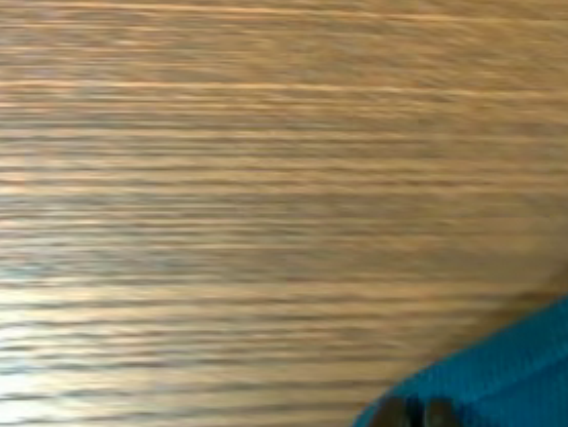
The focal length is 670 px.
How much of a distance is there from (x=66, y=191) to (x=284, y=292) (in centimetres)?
4.0

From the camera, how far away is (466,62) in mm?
121

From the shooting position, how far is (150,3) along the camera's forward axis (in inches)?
5.05

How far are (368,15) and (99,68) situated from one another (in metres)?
0.049

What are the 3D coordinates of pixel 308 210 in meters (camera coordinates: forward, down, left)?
(0.116, -0.001, -0.005)

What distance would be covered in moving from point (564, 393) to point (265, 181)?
0.203 ft

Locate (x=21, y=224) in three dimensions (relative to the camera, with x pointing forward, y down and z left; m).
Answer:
(0.118, 0.002, 0.042)

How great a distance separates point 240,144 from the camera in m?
0.120

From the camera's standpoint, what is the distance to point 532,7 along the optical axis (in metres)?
0.123

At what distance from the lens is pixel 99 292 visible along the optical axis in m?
0.115

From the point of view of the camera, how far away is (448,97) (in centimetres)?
11.9

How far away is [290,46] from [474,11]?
3.6cm

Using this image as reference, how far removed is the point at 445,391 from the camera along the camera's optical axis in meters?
0.106

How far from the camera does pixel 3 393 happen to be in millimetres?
111

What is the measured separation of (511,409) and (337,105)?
0.060m

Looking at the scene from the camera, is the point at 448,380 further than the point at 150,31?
No

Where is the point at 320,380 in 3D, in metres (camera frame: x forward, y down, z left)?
(0.108, 0.027, -0.006)

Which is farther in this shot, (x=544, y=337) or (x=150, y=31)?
(x=150, y=31)

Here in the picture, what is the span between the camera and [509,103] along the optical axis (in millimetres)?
118

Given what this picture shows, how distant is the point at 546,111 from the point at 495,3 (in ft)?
0.080
